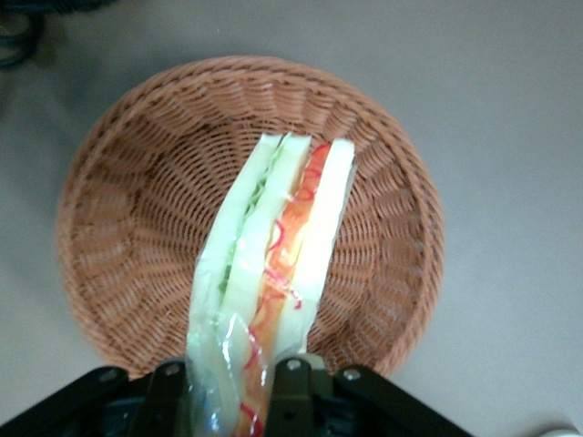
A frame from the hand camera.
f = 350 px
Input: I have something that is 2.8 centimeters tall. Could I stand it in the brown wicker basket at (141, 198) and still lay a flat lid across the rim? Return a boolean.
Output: True
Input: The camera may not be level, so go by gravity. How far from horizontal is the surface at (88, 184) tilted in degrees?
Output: 59
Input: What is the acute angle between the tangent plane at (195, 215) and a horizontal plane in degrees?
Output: 5
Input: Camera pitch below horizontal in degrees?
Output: 78
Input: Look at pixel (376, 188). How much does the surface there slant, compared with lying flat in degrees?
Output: 59
